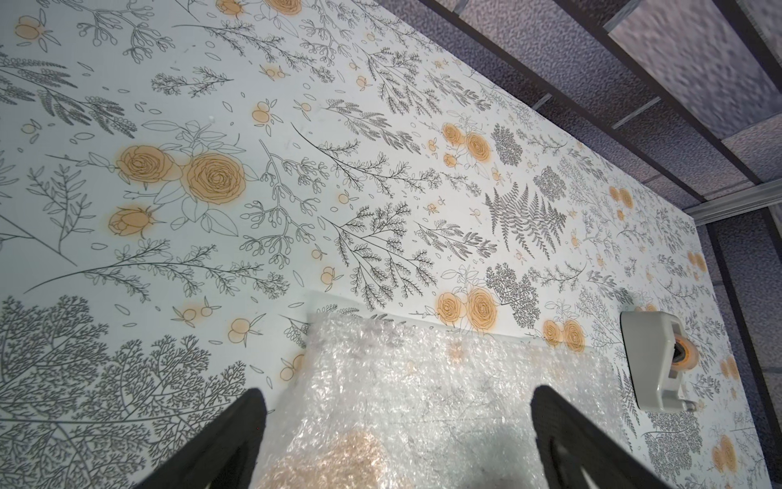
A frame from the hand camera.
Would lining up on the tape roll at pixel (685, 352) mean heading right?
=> yes
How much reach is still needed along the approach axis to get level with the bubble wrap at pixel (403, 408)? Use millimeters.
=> 76 mm
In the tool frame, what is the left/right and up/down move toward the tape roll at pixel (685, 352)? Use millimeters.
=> right 359 mm / down 178 mm
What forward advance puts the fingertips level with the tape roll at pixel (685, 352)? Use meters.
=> 0.183 m
